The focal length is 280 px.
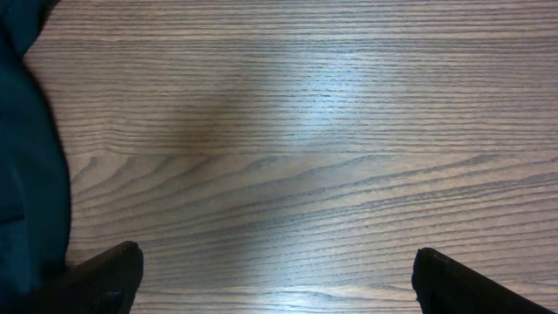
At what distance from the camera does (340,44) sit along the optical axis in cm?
22.2

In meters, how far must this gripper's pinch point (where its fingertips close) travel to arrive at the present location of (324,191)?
0.151

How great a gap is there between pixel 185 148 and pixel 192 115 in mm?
28

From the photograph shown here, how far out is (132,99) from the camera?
0.224 meters

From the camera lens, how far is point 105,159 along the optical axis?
231 mm

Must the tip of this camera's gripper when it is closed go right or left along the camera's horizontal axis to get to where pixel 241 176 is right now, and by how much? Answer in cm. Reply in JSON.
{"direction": "left", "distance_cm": 3.1}

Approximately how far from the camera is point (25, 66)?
21.7 cm

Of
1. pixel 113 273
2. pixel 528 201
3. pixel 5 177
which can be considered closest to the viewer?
pixel 113 273

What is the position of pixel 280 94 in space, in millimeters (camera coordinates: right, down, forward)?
(0, -51, 227)

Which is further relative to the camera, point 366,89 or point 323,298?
point 323,298

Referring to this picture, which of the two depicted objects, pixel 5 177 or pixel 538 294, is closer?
pixel 5 177

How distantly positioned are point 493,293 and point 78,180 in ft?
0.902

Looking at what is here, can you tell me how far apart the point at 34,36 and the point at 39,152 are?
0.088m

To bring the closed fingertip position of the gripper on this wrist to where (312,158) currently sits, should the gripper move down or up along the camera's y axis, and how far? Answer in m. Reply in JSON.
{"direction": "up", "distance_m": 0.033}

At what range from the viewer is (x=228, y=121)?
229 mm

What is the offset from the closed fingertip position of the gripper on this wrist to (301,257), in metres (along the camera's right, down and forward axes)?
(0.019, 0.055, 0.156)

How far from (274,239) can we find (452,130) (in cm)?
17.8

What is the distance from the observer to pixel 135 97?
22.4cm

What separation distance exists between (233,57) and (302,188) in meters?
0.120

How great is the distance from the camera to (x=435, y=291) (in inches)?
3.26

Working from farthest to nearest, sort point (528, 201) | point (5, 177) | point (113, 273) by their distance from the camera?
point (528, 201) → point (5, 177) → point (113, 273)

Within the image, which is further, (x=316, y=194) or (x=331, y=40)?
(x=316, y=194)

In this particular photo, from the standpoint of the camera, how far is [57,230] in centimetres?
23.0

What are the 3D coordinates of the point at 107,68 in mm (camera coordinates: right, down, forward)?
(-135, -70, 219)

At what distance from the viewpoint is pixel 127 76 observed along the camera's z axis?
0.221 metres

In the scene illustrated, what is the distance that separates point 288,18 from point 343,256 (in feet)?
0.672

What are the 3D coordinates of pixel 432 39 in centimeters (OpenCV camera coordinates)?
(12.0, -9.4, 22.3)
